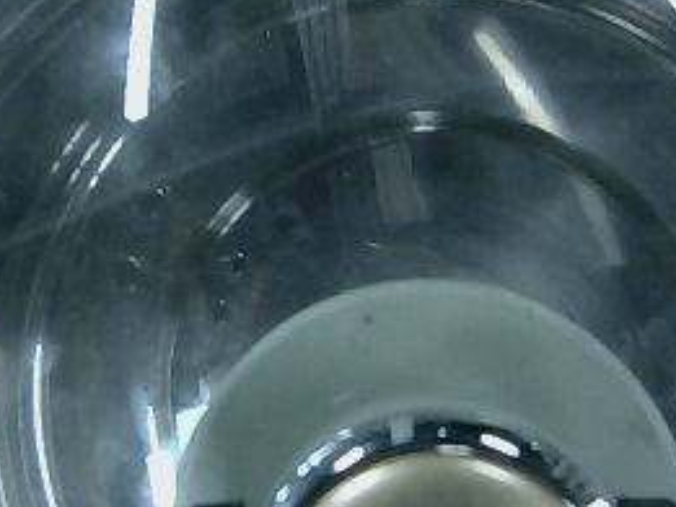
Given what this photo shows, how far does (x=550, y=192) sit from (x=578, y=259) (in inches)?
0.67

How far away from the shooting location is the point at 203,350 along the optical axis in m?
0.264

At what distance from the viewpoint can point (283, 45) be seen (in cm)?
24.2

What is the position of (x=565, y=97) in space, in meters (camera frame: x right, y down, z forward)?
(0.049, -0.033, 0.255)

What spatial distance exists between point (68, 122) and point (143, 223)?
36mm

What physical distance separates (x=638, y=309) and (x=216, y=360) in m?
0.094

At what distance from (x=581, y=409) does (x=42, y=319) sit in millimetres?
132

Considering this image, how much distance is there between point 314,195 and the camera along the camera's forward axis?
26.4 centimetres

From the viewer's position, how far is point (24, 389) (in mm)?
250

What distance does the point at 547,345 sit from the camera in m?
0.162

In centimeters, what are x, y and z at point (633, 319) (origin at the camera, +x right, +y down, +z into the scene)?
(6.6, 1.5, 27.2)

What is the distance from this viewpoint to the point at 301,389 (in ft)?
0.534

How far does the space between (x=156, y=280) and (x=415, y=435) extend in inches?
5.08

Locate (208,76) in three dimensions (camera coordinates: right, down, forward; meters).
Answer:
(-0.026, -0.036, 0.242)

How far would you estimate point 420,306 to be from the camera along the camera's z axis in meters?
0.164

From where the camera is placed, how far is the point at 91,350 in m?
0.261

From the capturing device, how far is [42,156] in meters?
0.232

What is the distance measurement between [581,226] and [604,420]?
4.46 inches
